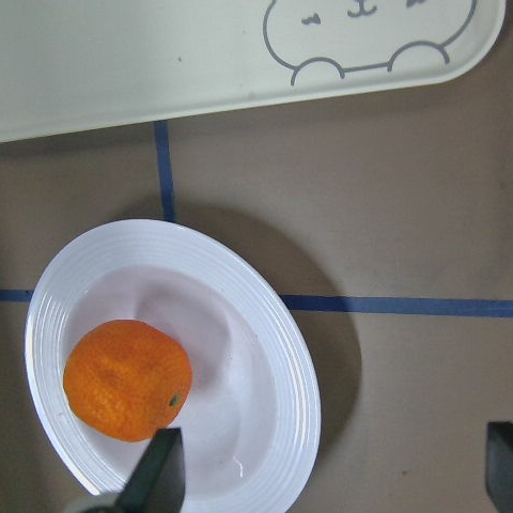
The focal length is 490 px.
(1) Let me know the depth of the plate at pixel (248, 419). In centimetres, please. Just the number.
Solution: 33.1
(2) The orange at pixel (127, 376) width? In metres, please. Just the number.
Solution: 0.071
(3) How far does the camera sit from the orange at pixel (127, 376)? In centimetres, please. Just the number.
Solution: 27.8
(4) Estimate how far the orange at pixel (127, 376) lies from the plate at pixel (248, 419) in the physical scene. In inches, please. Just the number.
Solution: 3.6
